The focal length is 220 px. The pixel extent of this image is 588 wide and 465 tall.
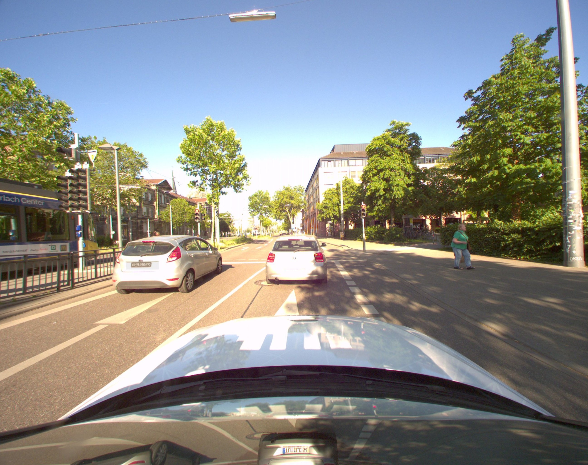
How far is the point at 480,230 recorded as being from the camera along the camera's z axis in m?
11.2

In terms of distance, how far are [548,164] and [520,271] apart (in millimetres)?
5793

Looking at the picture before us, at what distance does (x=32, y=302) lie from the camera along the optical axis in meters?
4.64

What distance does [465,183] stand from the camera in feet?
36.5

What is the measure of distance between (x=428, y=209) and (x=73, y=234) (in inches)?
1378

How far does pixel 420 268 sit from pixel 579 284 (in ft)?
11.9

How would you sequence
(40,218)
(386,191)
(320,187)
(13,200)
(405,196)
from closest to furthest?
(13,200)
(40,218)
(405,196)
(386,191)
(320,187)

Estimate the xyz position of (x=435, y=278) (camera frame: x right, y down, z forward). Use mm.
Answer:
(4047, 1361, 6474)

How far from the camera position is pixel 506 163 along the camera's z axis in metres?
10.5

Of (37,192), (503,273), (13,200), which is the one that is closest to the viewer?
(503,273)

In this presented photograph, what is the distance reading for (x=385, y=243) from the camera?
20.7 metres

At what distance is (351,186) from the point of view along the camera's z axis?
36.1 metres

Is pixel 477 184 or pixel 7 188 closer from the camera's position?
pixel 7 188

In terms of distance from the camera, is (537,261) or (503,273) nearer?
(503,273)

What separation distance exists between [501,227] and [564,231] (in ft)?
9.08

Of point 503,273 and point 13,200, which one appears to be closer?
point 503,273

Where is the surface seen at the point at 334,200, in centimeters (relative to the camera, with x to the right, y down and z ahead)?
(589, -499, 3585)

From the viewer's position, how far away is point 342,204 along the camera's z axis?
113ft

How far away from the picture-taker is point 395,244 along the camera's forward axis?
19.1 m

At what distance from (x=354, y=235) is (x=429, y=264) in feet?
70.7

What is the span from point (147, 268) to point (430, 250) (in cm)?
1444

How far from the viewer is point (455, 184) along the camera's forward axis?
1212 centimetres

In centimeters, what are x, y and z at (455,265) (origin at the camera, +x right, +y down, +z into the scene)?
(560, 119, 781)
